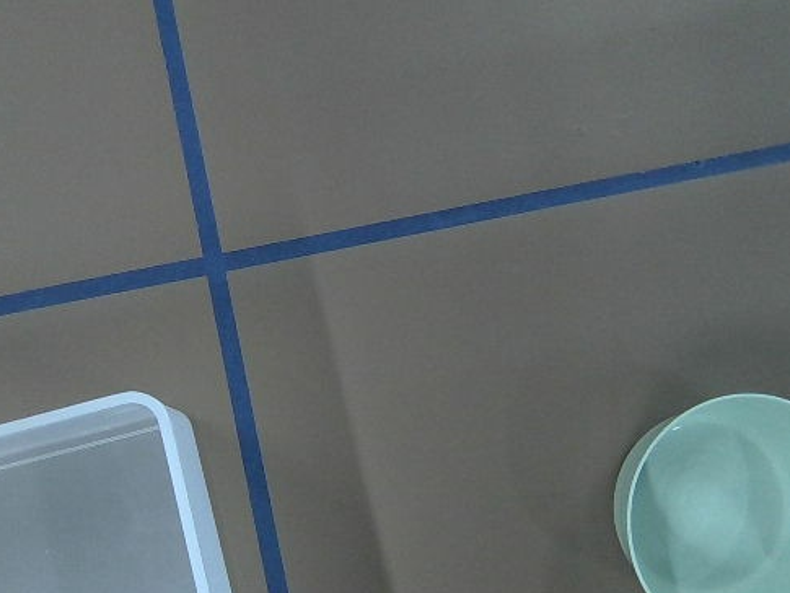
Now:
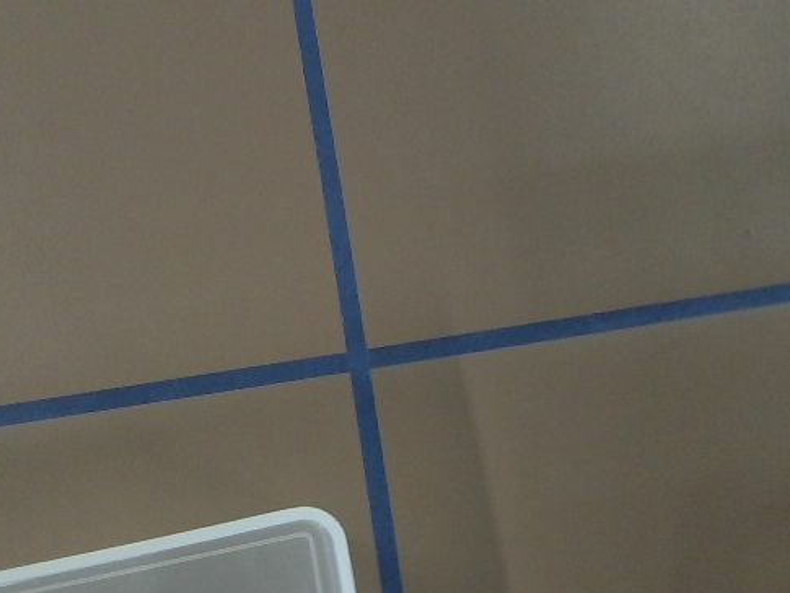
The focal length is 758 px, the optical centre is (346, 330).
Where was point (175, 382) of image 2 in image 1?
[41, 291]
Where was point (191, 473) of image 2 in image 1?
[62, 375]
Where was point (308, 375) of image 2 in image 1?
[167, 280]
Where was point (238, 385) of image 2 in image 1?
[101, 292]
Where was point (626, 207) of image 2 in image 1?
[465, 107]
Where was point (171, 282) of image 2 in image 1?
[32, 197]
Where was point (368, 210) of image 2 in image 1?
[219, 119]
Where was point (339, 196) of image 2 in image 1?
[190, 106]
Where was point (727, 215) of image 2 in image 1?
[560, 112]
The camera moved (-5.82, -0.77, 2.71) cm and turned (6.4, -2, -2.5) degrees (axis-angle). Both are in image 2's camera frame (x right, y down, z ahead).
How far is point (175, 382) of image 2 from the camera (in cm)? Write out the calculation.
Match in image 1: (41, 291)
Lens distortion: small
Without the rotation = (41, 291) rotated by (-6.4, 2, 2.5) degrees = (72, 363)
Shift in x = 72 − 175 = -103 px
Pixels from centre = 72 − 346 = -274 px
Depth = (focal length × move right − pixels from centre × move ahead) ÷ shift = (758 × (-5.82) − (-274) × 2.71) ÷ (-103) = (-4411.56 − (-742.54)) ÷ (-103) = -3669.02 ÷ (-103) = 35.6 cm
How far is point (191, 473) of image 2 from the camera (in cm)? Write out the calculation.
Match in image 1: (62, 375)
Lens distortion: small
Without the rotation = (62, 375) rotated by (-6.4, 2, 2.5) degrees = (85, 448)
Shift in x = 85 − 191 = -106 px
Pixels from centre = 85 − 346 = -261 px
Depth = (focal length × move right − pixels from centre × move ahead) ÷ shift = (758 × (-5.82) − (-261) × 2.71) ÷ (-106) = (-4411.56 − (-707.31)) ÷ (-106) = -3704.25 ÷ (-106) = 34.9 cm
